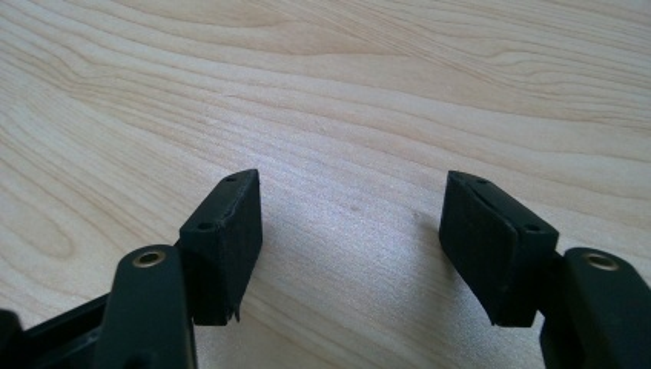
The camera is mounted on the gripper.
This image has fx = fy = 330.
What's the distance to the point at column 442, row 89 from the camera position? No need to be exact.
14 cm
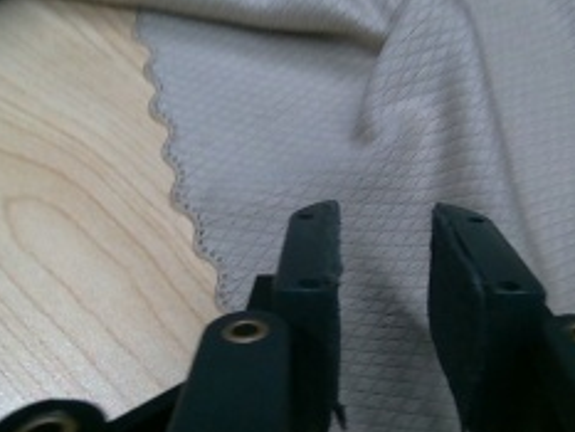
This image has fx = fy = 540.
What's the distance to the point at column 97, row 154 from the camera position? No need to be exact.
14 cm
